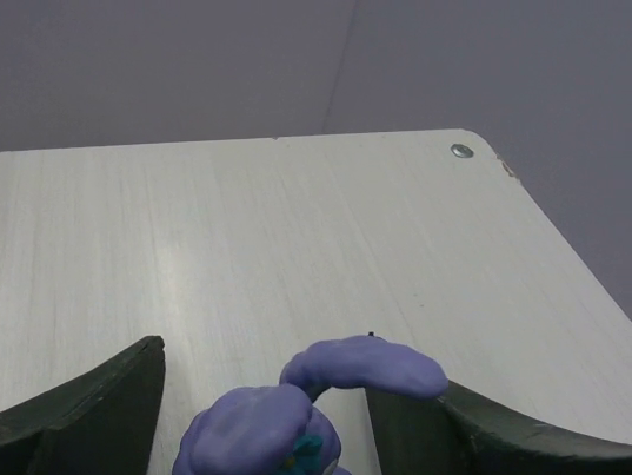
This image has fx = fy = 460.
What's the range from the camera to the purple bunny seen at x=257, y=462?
The depth is 7.4 cm.
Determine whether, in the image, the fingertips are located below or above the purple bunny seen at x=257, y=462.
In the image, the fingertips are above the purple bunny seen at x=257, y=462.
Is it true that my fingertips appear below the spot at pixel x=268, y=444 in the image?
No.
